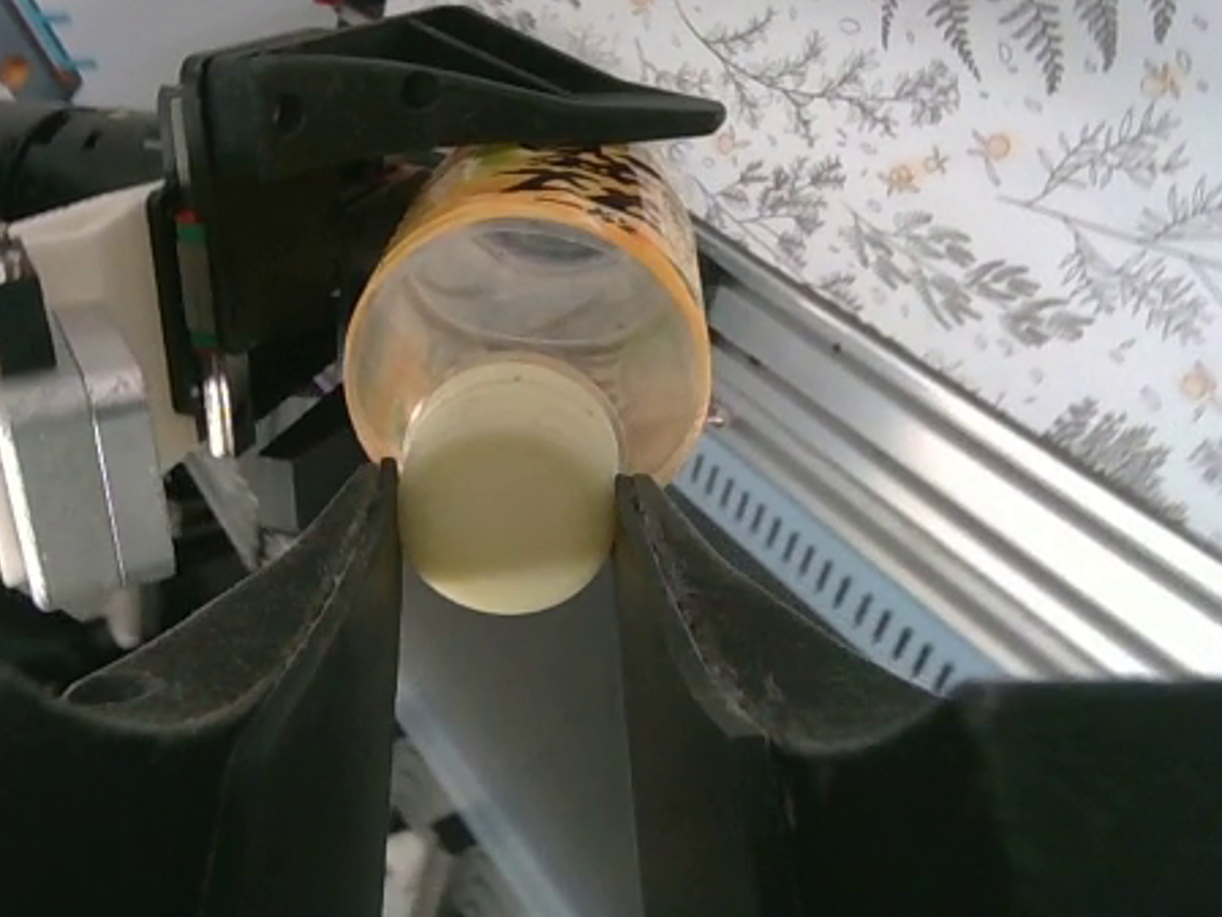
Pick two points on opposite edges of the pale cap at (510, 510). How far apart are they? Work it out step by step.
Real size ≈ 3.4 cm
Edge pixels: (510, 360), (510, 613)
Size in pixels = 613 - 360 = 253 px
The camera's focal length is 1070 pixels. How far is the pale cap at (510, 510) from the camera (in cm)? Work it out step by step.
Distance from the camera = focal length * real size / size in pixels = 1070 * 3.4 / 253 = 14.4 cm
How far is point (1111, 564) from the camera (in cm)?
37.8
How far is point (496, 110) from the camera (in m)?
0.23
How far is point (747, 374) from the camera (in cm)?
50.9
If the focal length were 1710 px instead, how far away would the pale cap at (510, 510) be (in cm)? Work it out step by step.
Distance from the camera = focal length * real size / size in pixels = 1710 * 3.4 / 253 = 23.0 cm
